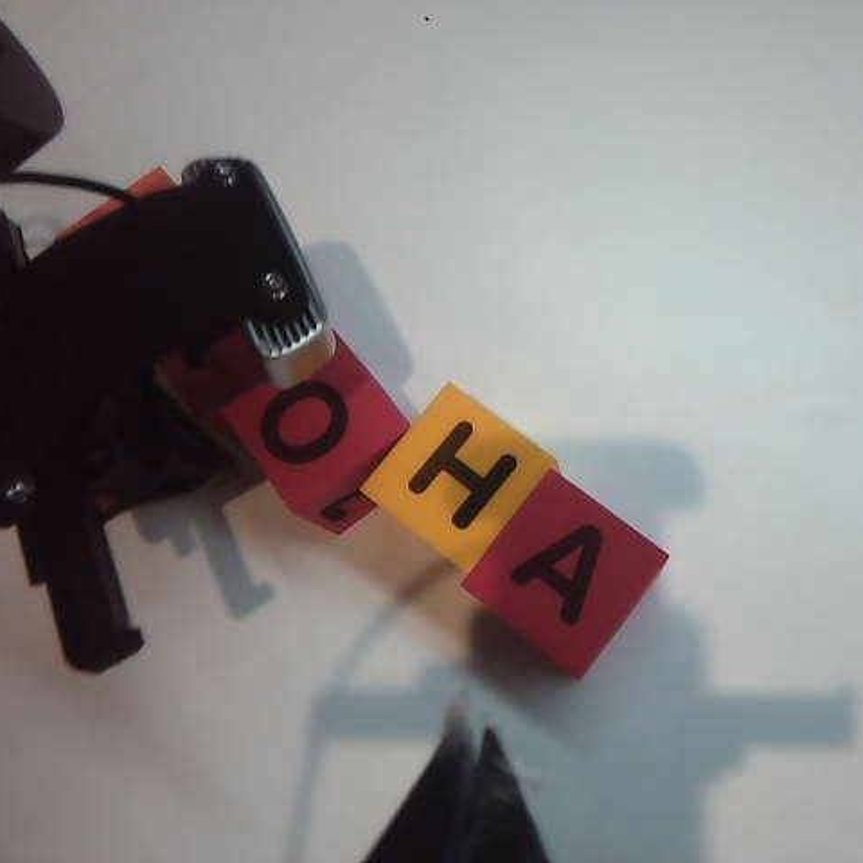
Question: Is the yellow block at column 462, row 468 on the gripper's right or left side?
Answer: left

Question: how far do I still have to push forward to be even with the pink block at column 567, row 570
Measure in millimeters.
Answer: About 145 millimetres, forward only.

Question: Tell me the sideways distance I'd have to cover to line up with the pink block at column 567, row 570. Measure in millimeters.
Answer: Roughly 11 millimetres to the right for the pink block at column 567, row 570.

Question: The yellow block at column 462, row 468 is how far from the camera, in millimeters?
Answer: It's roughly 284 millimetres from the lens.

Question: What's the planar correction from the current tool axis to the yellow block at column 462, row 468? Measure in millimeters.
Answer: Aligning the claw with the yellow block at column 462, row 468 in gripper coordinates takes 25 millimetres to the left and 78 millimetres down.

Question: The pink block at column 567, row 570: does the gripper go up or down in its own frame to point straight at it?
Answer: In the tool frame, the vertical direction toward the pink block at column 567, row 570 is down.

